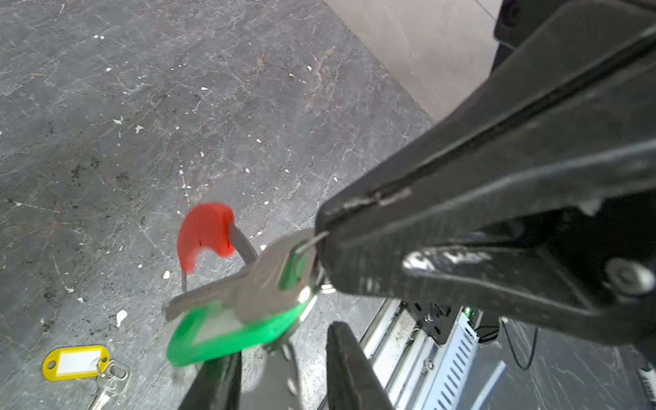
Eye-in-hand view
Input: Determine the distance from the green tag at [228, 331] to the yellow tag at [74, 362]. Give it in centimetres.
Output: 29.4 cm
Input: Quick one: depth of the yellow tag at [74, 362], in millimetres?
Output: 287 mm
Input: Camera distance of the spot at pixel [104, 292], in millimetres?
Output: 316 mm
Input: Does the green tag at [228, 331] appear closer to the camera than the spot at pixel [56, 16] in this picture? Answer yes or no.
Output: yes
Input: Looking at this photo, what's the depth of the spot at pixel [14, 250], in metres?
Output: 0.287 m
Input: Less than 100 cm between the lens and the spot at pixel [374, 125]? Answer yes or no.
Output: yes
